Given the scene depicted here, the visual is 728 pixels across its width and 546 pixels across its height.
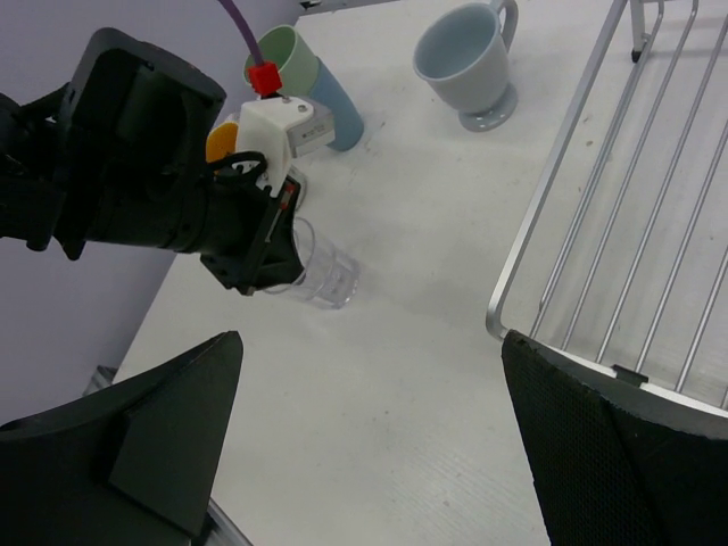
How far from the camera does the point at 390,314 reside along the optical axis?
0.46 metres

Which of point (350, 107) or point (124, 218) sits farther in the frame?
point (350, 107)

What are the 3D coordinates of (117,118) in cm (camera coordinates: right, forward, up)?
(-13.3, 23.0, 8.4)

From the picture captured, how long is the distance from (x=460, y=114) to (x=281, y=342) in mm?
332

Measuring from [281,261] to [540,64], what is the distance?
34.1 centimetres

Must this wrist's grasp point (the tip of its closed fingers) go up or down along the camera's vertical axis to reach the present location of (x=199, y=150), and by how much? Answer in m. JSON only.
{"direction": "up", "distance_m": 0.095}

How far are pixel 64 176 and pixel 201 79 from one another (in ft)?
0.30

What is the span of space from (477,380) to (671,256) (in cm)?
18.1

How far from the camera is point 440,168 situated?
0.49 m

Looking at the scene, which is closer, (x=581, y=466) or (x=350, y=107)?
(x=581, y=466)

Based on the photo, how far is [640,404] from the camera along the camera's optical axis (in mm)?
83

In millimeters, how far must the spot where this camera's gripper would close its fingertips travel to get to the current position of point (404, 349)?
296

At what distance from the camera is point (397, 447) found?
0.41m

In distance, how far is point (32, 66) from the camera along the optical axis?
1.847 ft

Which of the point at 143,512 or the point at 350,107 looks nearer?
the point at 143,512

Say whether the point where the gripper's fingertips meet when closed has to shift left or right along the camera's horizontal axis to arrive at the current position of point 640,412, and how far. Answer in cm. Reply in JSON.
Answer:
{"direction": "right", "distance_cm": 4.9}

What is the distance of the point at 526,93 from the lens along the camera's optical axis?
46.5 cm

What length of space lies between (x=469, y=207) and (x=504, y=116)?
10.5cm

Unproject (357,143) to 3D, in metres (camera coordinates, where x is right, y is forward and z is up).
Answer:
(-0.020, 0.582, 0.177)

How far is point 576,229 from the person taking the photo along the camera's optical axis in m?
0.39

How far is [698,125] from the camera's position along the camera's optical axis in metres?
0.36

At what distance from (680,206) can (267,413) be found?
44.8cm

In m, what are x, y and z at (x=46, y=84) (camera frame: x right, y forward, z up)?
(-0.428, 0.578, 0.255)

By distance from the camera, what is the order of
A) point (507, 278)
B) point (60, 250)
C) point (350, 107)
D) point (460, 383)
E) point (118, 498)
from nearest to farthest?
point (118, 498)
point (507, 278)
point (460, 383)
point (350, 107)
point (60, 250)

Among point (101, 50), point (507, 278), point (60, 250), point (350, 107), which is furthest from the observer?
point (60, 250)

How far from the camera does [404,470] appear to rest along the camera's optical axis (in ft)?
1.31

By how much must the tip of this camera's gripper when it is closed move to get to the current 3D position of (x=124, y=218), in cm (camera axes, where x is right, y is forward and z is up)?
(-14.8, 11.7, 5.5)
